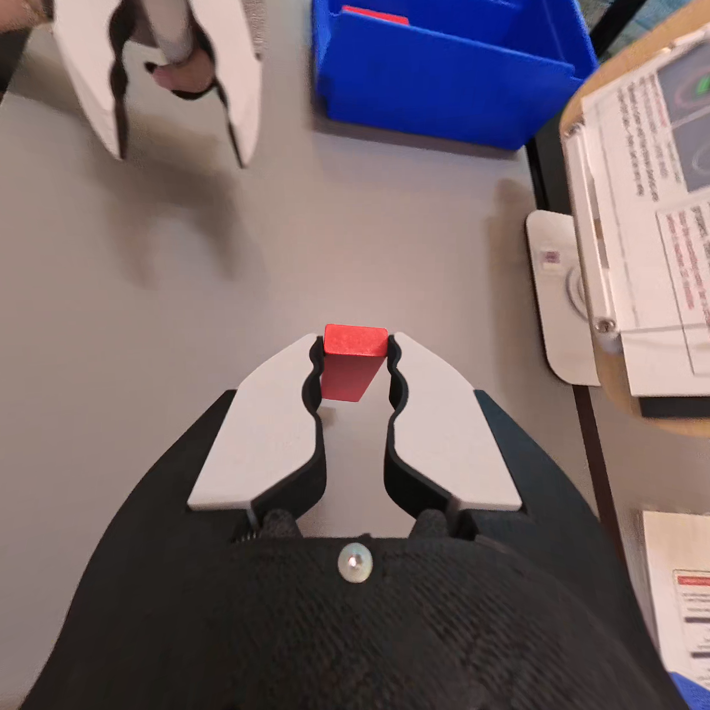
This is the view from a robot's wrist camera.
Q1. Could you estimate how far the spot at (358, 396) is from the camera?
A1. 19.7 centimeters

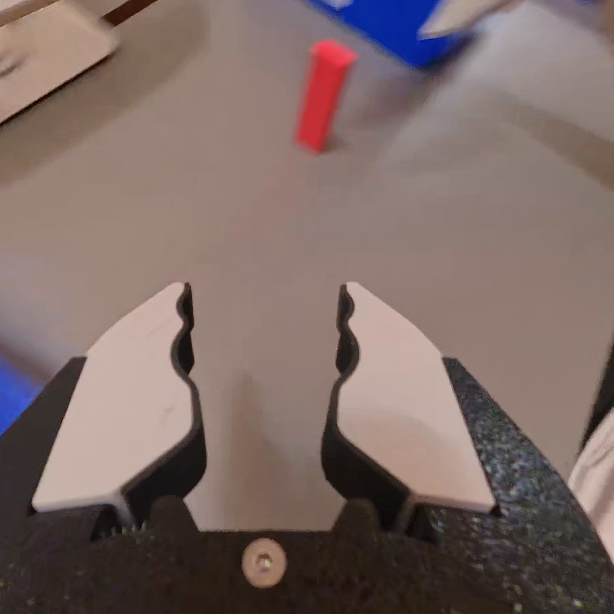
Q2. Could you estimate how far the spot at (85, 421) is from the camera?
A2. 6.8 centimeters

